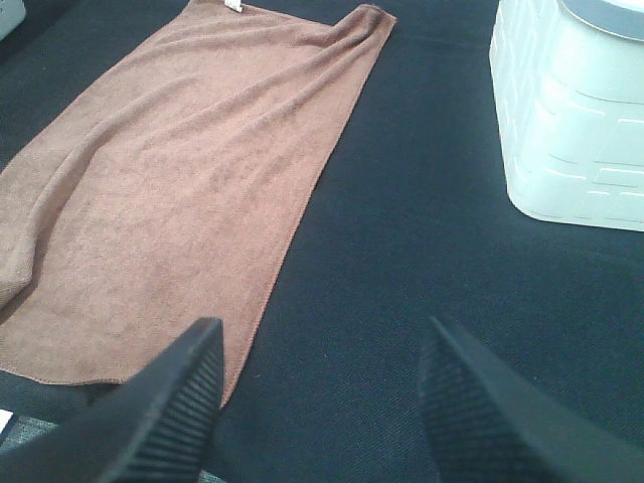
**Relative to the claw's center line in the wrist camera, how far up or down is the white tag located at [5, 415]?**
down: 18.3 cm

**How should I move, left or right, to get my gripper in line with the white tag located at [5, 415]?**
left

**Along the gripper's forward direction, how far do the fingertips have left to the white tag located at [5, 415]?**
19.2 cm

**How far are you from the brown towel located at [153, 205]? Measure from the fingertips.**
40.4 cm

